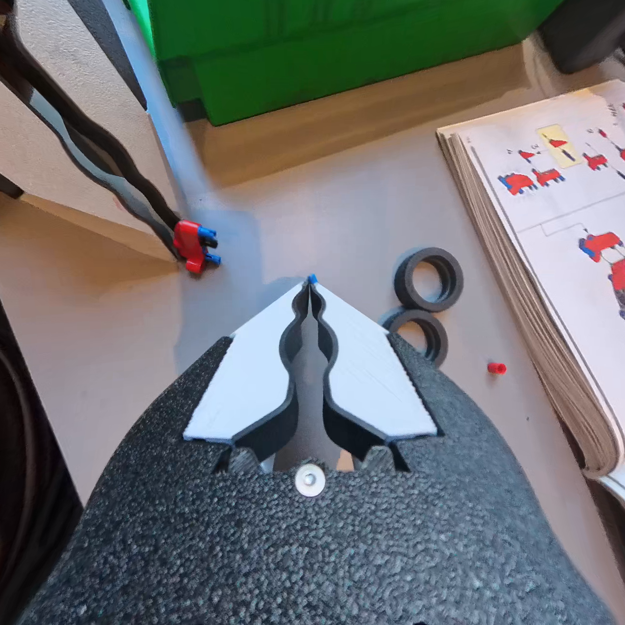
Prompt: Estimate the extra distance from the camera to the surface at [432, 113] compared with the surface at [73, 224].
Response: 4.5 cm

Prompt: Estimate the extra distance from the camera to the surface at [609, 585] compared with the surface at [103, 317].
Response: 3.0 cm

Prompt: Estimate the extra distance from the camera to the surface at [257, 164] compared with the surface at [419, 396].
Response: 9.9 cm

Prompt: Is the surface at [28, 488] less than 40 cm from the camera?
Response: Yes

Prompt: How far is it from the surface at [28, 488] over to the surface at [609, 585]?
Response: 41.2 cm

